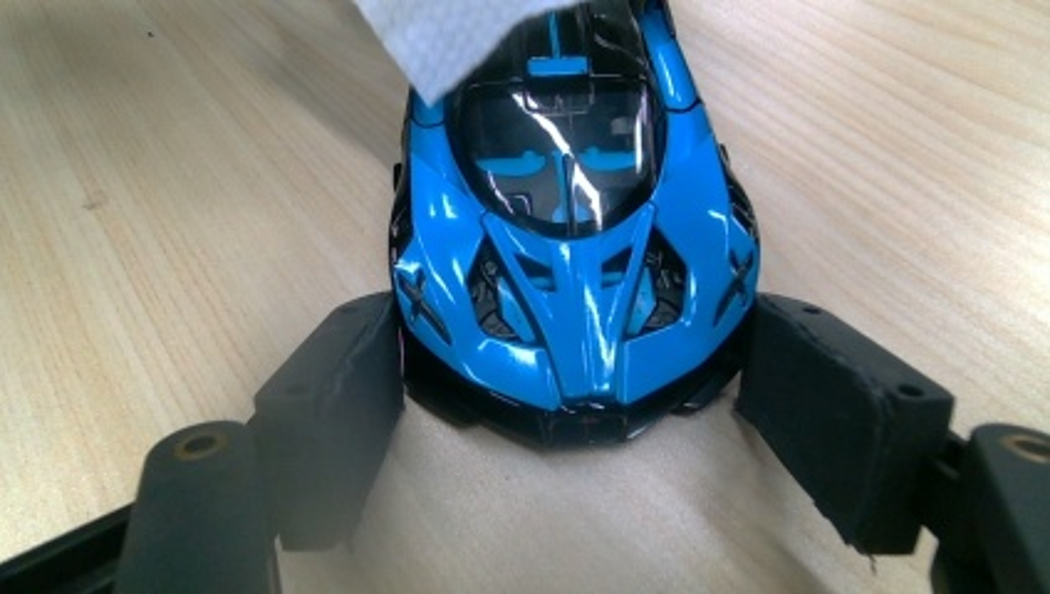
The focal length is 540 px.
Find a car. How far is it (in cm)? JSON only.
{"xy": [573, 228], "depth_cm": 9.8}
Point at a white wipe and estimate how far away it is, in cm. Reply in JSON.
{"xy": [439, 33], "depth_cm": 11.1}
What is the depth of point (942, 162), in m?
0.136
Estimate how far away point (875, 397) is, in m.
0.062
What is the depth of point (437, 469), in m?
0.099
